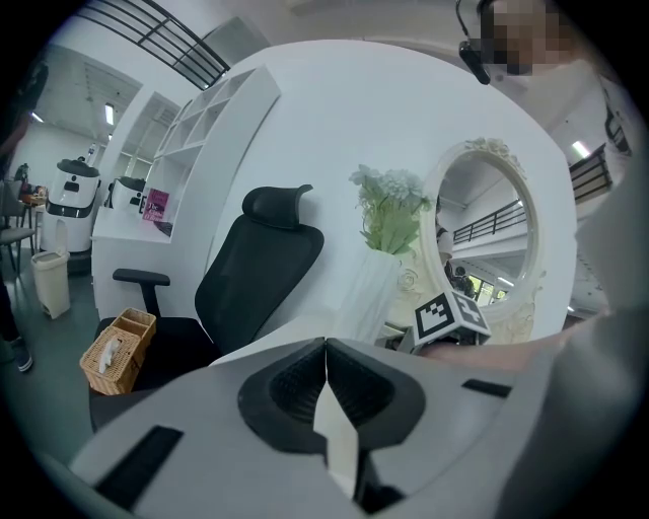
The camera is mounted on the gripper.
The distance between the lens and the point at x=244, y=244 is 56.7 centimeters.
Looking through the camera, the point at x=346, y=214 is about 55.1 centimeters away.
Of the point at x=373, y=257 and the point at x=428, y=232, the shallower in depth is the point at x=373, y=257.
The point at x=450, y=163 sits 38.5 centimeters from the camera.
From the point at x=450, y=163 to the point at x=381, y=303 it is 56.0 centimeters.
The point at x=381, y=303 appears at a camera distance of 21.6 centimeters.
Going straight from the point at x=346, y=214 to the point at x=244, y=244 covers 41.0 centimeters.
